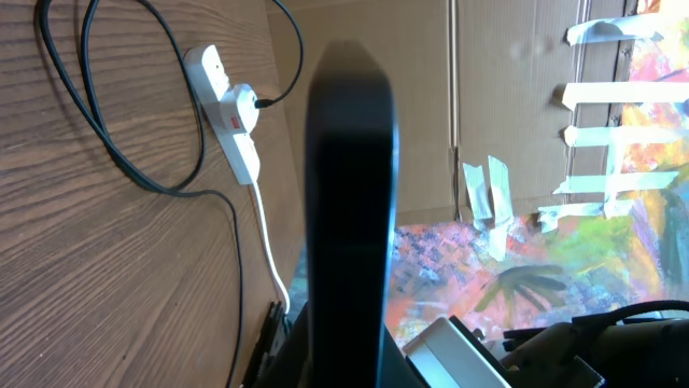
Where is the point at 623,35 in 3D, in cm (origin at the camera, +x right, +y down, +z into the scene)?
(66.8, -38.3, 83.1)

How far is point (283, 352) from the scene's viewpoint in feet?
0.213

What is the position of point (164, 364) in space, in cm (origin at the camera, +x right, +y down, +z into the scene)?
(-16.6, 15.5, 31.7)

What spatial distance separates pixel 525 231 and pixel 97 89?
1081 millimetres

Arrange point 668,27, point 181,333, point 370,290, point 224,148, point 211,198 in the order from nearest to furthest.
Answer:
point 370,290 < point 181,333 < point 211,198 < point 224,148 < point 668,27

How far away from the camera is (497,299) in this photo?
1137 mm

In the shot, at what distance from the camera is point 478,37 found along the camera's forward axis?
2.770 feet

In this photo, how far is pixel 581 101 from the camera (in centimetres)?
89.4

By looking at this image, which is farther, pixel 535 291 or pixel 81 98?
pixel 535 291

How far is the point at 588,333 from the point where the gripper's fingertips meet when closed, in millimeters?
177

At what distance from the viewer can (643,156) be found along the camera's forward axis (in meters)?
0.946

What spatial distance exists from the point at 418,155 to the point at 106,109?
2.568ft

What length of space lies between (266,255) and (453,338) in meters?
0.527

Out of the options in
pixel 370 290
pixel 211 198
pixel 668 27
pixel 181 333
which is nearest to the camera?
pixel 370 290

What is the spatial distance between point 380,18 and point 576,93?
0.535 meters

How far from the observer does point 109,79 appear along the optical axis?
28.4cm

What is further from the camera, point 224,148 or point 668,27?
point 668,27

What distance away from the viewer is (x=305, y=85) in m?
0.896

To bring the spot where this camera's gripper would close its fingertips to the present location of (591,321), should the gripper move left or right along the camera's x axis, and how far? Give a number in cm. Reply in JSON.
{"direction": "right", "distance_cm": 16.5}

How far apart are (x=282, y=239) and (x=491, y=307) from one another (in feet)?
2.571

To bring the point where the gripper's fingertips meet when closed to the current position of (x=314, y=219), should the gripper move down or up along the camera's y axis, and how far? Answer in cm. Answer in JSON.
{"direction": "up", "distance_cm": 3.0}

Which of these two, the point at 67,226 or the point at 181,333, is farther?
the point at 181,333

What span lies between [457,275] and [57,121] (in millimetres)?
1074

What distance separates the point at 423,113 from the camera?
914 millimetres

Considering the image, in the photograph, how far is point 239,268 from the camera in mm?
508

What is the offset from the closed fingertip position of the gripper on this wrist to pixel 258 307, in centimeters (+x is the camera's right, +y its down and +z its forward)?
(-14.1, 15.1, 47.7)

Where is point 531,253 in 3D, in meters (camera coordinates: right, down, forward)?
(0.571, 0.182, 1.071)
